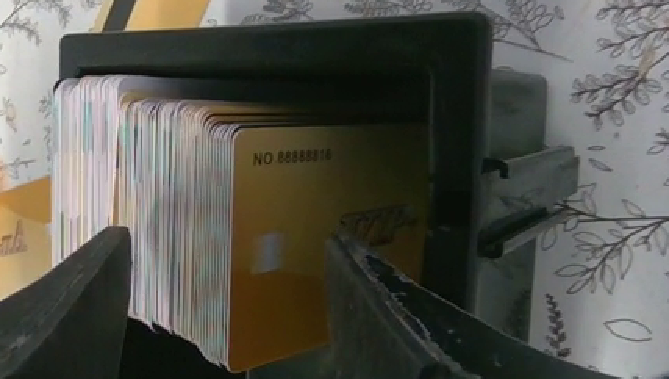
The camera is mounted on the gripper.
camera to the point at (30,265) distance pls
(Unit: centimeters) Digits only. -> 32.6
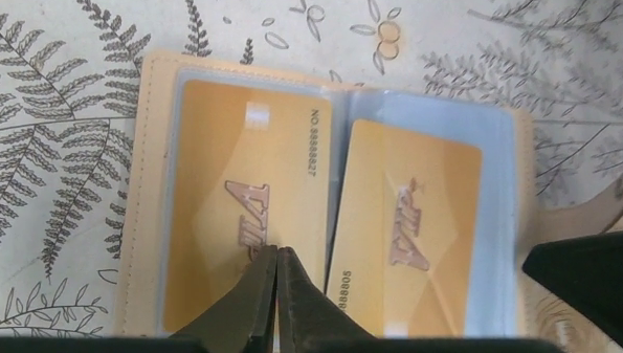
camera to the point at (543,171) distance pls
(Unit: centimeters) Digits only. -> 19.9
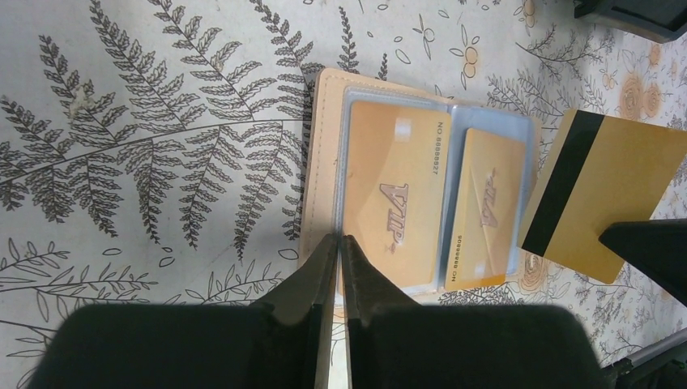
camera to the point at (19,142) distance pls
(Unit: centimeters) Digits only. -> 10.0
